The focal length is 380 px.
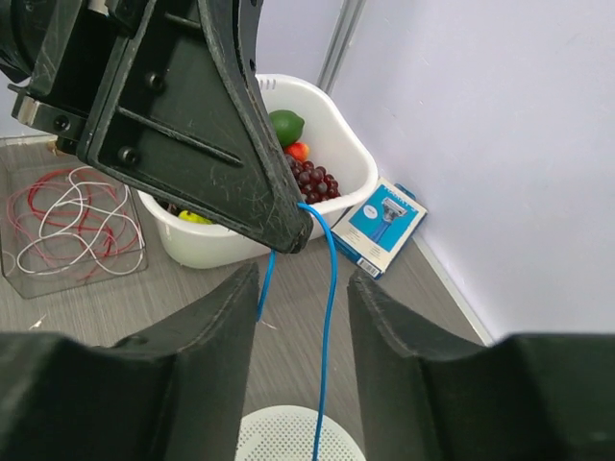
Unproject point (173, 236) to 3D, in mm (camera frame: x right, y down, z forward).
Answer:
(-172, 8, 478)

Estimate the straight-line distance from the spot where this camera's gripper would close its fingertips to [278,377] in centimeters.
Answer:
40.2

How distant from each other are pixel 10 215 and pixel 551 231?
0.773 metres

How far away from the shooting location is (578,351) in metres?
0.034

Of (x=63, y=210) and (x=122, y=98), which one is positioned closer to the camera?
(x=122, y=98)

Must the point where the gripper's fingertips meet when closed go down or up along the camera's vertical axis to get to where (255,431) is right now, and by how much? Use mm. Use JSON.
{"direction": "down", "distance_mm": 198}

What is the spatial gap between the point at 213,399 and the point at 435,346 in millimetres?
46

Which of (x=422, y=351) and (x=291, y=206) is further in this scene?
(x=291, y=206)

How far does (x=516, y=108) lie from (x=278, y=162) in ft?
1.707

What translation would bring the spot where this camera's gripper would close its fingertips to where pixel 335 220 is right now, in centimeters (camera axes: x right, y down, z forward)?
(4.7, -3.4, 46.8)

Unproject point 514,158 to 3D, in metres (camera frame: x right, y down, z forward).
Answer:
(0.305, -0.106, 0.555)

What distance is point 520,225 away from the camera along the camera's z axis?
0.571 meters

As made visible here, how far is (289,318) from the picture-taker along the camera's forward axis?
1.834ft

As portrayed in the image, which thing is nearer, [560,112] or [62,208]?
[560,112]

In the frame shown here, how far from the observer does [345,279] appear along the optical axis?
0.625 metres

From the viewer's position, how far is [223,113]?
13.9 centimetres

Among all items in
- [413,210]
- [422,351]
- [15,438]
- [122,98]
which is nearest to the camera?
[15,438]

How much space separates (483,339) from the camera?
63.6 centimetres

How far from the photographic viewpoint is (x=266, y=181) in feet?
0.450

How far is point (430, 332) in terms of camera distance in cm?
8.4

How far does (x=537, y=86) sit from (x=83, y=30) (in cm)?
55.4

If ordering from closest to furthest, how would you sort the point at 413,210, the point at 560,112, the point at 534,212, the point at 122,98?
the point at 122,98
the point at 560,112
the point at 534,212
the point at 413,210

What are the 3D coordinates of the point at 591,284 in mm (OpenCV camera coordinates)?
(381, 74, 502)

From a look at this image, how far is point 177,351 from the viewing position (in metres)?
0.065

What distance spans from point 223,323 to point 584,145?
549 millimetres

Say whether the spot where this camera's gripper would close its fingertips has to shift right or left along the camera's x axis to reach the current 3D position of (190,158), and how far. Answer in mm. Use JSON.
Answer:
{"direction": "left", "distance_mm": 42}

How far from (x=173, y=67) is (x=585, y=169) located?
52.7 centimetres
